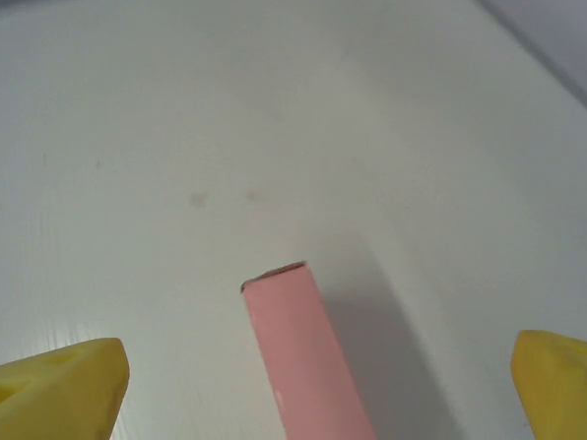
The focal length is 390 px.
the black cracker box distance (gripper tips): No black cracker box in view.
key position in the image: No key in view.
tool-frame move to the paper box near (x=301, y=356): Left 1 centimetre / down 9 centimetres / forward 8 centimetres.
